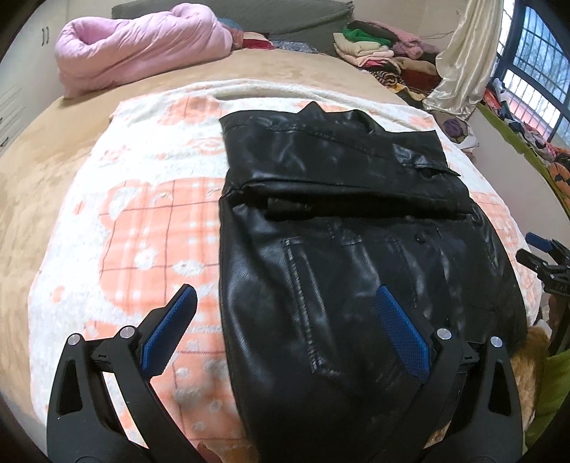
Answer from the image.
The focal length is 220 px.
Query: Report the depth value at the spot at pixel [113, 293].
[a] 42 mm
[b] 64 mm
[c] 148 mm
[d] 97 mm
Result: c
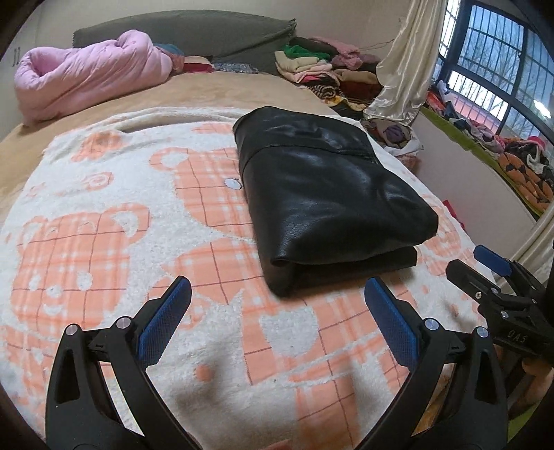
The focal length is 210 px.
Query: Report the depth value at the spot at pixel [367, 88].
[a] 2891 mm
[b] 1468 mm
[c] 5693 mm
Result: b
